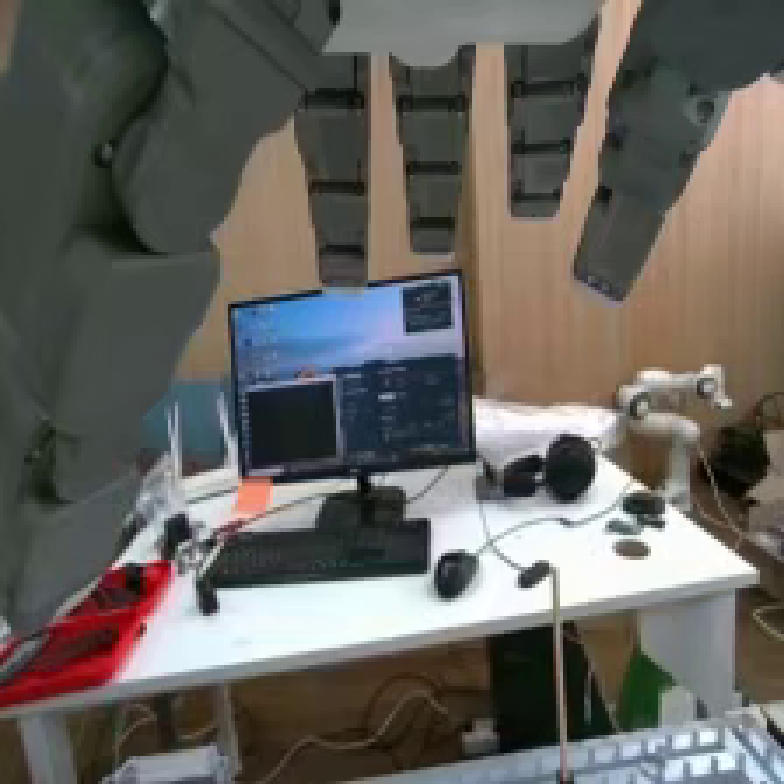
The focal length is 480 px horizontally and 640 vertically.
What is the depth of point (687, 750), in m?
0.437
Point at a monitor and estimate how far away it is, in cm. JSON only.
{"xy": [376, 379], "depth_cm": 109.0}
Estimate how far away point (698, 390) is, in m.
2.584
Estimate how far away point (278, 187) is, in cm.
273.1
